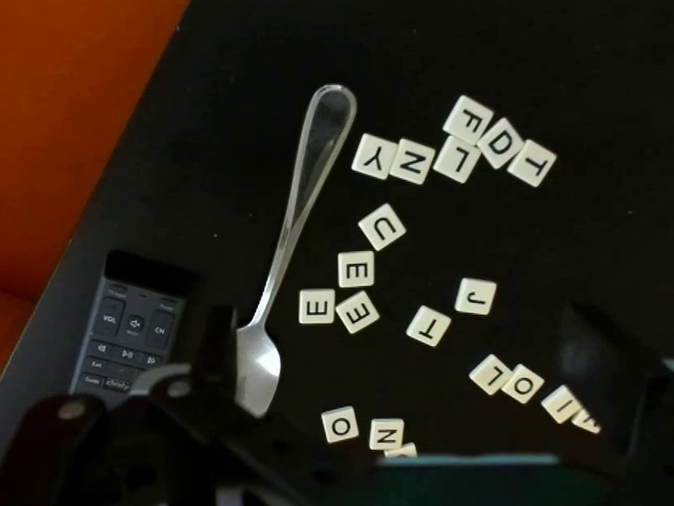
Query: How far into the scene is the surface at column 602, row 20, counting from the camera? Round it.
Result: Approximately 11 in.
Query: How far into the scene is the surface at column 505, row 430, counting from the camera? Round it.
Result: Approximately 14 in.
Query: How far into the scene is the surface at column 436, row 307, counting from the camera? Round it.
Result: Approximately 13 in.
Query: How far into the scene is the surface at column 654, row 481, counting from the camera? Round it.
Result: Approximately 3 in.
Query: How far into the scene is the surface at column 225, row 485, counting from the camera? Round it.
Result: Approximately 4 in.
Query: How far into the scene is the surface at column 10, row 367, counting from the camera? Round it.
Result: Approximately 13 in.
